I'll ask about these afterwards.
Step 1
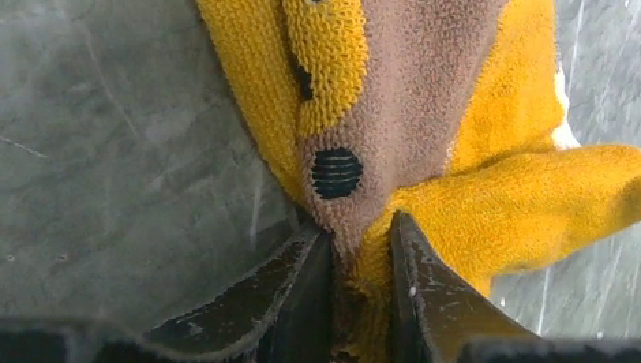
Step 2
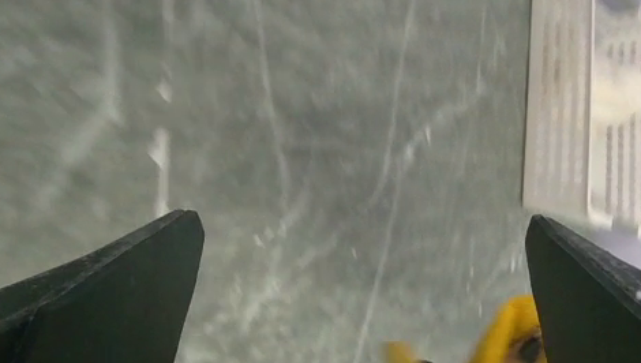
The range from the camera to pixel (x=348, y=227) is 473 mm.
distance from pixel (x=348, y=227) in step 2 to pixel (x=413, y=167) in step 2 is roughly 96 mm
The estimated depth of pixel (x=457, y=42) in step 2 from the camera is 578 mm.
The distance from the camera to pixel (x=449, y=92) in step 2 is 566 mm.
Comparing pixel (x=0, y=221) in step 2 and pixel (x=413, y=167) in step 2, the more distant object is pixel (x=413, y=167) in step 2.
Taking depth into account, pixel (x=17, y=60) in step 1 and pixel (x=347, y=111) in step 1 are 58 mm apart.
